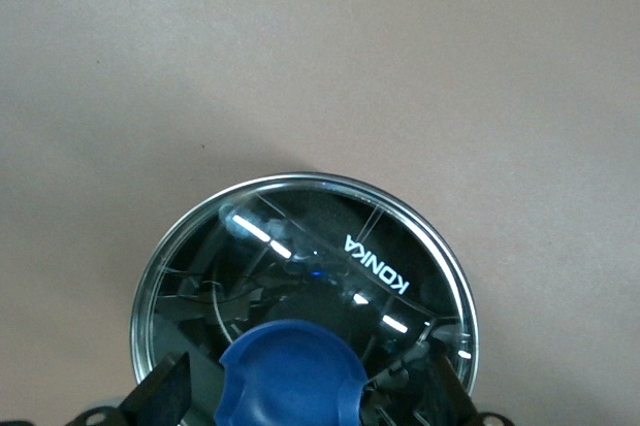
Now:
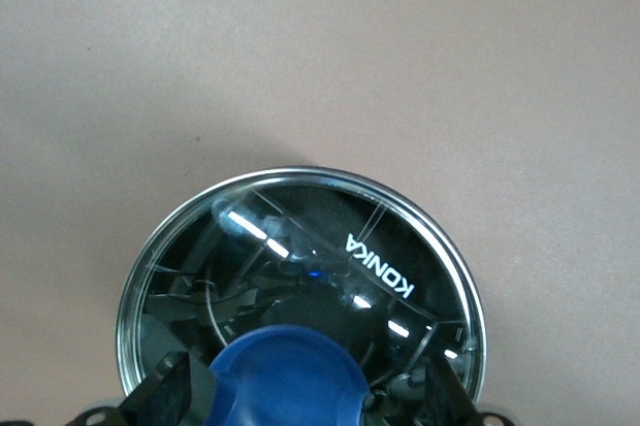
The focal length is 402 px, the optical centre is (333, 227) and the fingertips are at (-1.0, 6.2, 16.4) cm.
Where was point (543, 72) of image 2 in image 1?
[533, 77]
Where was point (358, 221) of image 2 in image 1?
[357, 222]
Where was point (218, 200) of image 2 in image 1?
[224, 205]
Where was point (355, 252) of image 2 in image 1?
[354, 252]
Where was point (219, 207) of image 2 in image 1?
[225, 212]
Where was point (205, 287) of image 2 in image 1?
[212, 287]
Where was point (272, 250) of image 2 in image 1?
[275, 251]
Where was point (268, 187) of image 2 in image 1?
[272, 192]
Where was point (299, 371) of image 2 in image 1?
[302, 363]
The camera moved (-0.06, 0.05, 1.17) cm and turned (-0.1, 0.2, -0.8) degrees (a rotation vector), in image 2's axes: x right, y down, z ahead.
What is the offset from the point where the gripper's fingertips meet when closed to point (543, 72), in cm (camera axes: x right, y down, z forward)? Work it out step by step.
Match in image 1: (533, 77)
Lens distortion: small
Without the rotation = (533, 77) rotated by (0.1, -0.2, 0.8) degrees = (533, 79)
Parallax in x = 533 - 543 = -10 px
Pixels from centre = 533 - 333 = 200 px
Depth = (focal length * move right - pixels from centre * move ahead) / parallax = (402 * (-0.06) - 200 * 1.17) / (-10) = (-24.12 - 234) / (-10) = -258.12 / (-10) = 25.8 cm
Right of the camera ≈ 13.6 cm
Down from the camera ≈ -10.1 cm
Offset = (right, down, depth) - fingertips = (13.6, -10.1, 25.8) - (-1.0, 6.2, 16.4) = (14.6, -16.3, 9.4) cm
Is that point where the fingertips would close? no
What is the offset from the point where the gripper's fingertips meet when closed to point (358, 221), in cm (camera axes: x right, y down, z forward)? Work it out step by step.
Match in image 1: (357, 222)
Lens distortion: small
Without the rotation = (357, 222) rotated by (0.1, -0.2, 0.8) degrees = (356, 222)
Parallax in x = 356 - 358 = -2 px, too small to triangulate
Depth ≈ 18.9 cm
Right of the camera = (x - centre x) * depth / focal length = (358 - 333) * 18.9 / 402 = 1.2 cm
Down from the camera = (y - centre y) * depth / focal length = (221 - 227) * 18.9 / 402 = -0.3 cm
Offset = (right, down, depth) - fingertips = (1.2, -0.3, 18.9) - (-1.0, 6.2, 16.4) = (2.2, -6.5, 2.5) cm
Is that point where the fingertips would close? no
